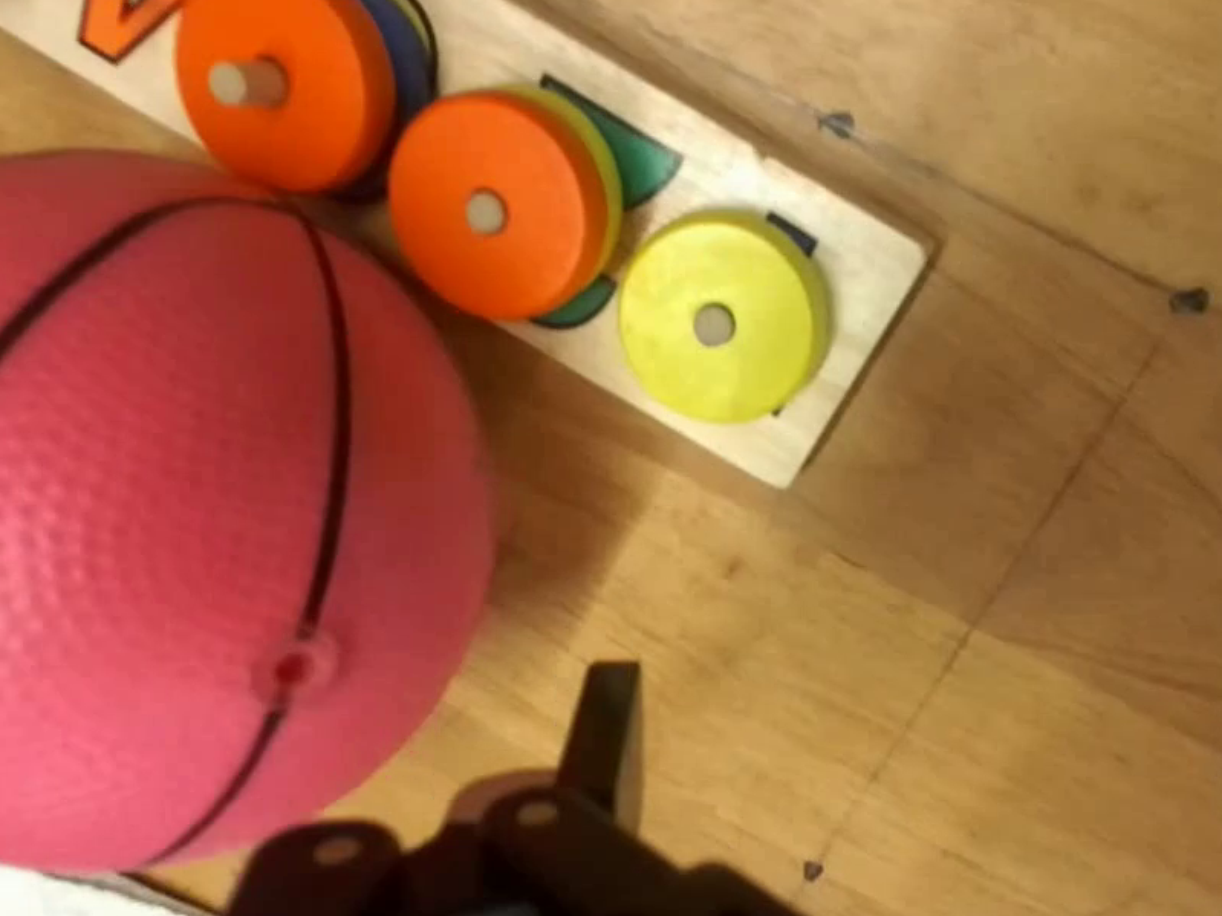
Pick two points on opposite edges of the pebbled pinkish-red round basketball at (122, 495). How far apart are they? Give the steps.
Physical span ~ 10.6 cm
Opposite edges: (122, 150), (122, 870)
Apparent span = 870 - 150 = 720 px
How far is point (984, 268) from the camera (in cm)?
20.0
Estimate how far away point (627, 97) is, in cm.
19.1
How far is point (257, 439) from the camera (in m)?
0.15
